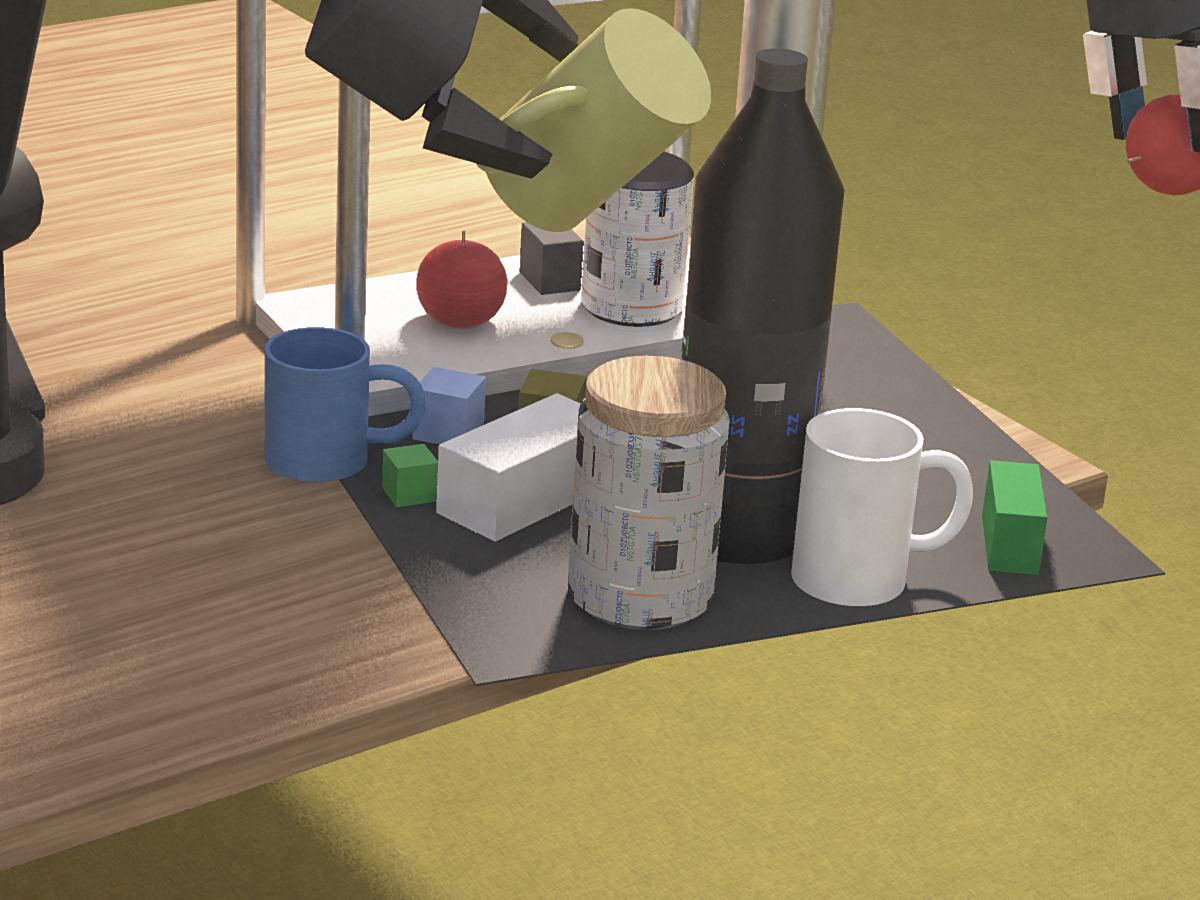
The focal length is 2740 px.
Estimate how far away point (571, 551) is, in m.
1.614
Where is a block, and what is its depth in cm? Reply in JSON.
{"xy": [510, 469], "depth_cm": 167.4}
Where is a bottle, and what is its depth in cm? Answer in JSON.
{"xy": [765, 299], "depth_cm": 160.2}
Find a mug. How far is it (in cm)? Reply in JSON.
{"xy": [326, 404], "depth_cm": 172.1}
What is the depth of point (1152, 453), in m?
3.377
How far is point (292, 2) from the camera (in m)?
4.751
